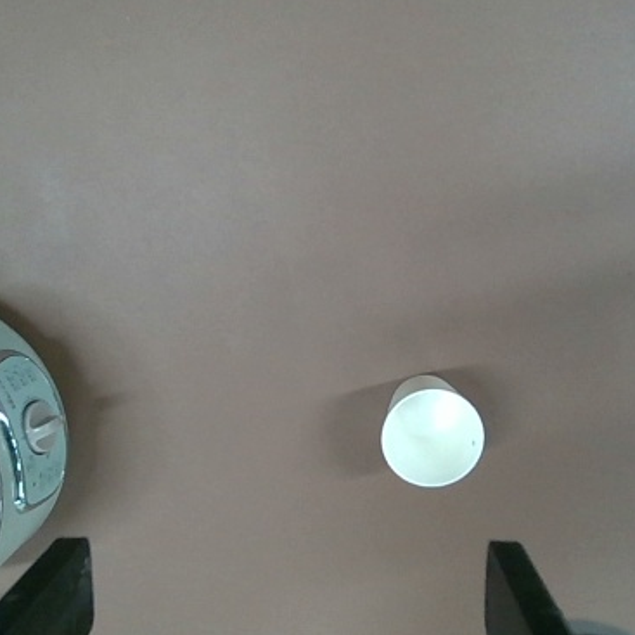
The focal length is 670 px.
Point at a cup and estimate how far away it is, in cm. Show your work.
Position in the image: (431, 442)
Edge pixels: (388, 412), (480, 458)
Size in the image = √((480 - 388)² + (458 - 412)²) = 103 px
Real size ≈ 7.8 cm
Depth = focal length × real size / size in the image = 670 × 7.8 / 103 = 50.7 cm
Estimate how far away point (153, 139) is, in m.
0.550
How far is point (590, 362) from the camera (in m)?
0.577
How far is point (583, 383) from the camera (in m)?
0.580
